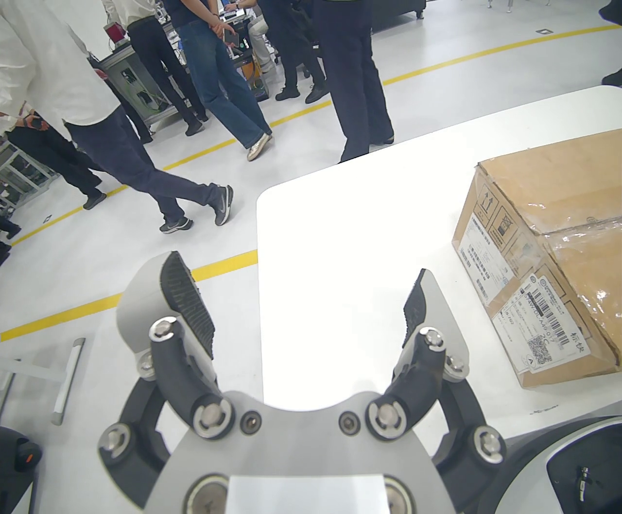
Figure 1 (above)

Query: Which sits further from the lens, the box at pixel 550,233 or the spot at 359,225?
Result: the spot at 359,225
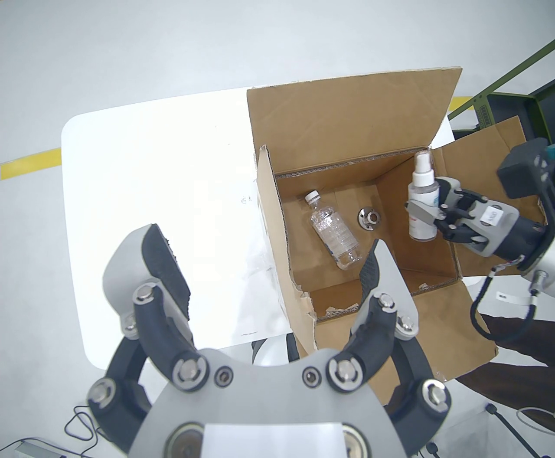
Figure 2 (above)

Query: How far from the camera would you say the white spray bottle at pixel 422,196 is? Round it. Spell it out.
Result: thirty centimetres
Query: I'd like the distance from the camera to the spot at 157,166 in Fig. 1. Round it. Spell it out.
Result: two hundred thirty centimetres
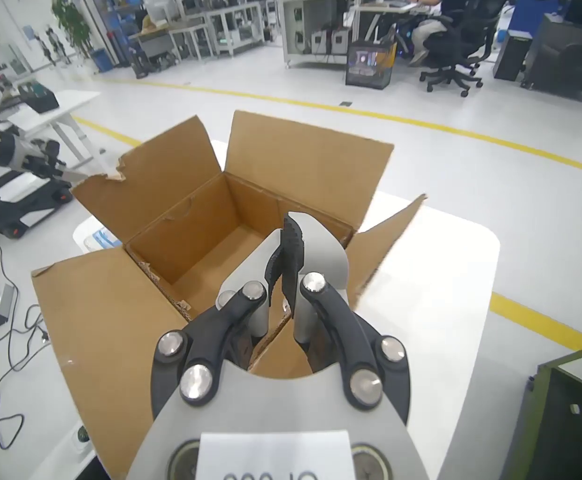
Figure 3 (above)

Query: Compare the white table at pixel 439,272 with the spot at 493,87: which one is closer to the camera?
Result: the white table at pixel 439,272
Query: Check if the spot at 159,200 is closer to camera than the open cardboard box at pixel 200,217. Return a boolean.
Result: true
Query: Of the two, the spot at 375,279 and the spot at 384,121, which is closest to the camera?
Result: the spot at 375,279
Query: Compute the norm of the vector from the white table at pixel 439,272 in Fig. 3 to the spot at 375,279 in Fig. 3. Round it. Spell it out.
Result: thirteen centimetres
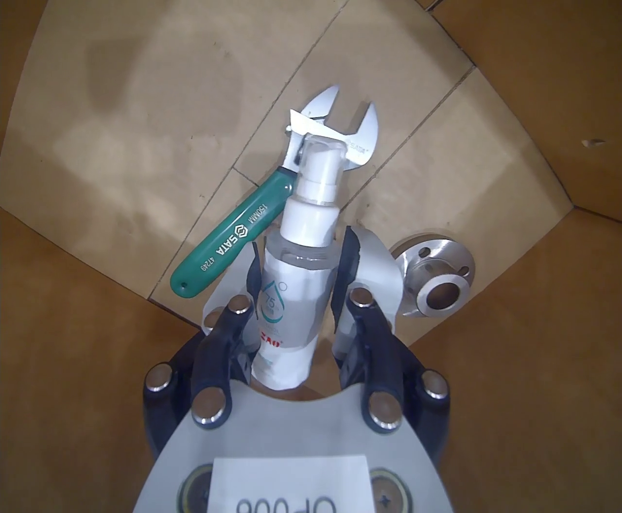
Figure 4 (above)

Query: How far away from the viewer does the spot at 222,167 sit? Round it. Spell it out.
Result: twelve centimetres
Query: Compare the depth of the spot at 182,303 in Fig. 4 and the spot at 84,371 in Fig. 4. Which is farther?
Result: the spot at 182,303 in Fig. 4
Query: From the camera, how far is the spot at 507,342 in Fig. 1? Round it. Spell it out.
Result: twenty-eight centimetres
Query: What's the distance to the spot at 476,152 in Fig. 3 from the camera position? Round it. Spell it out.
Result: one hundred sixty-two centimetres
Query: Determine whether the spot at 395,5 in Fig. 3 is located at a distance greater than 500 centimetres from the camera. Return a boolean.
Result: false
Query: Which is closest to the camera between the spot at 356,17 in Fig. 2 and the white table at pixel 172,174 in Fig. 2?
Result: the white table at pixel 172,174 in Fig. 2
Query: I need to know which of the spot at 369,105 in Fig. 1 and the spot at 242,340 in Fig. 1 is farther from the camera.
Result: the spot at 369,105 in Fig. 1
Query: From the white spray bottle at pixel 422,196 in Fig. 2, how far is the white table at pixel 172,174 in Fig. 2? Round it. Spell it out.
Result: forty-nine centimetres
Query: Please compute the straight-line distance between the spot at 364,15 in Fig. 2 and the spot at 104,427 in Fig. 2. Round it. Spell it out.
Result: two hundred three centimetres
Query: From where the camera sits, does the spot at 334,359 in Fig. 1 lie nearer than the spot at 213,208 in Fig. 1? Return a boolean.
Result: true
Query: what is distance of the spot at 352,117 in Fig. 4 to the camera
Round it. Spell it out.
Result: eleven centimetres
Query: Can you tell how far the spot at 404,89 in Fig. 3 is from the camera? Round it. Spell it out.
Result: two hundred thirty-eight centimetres
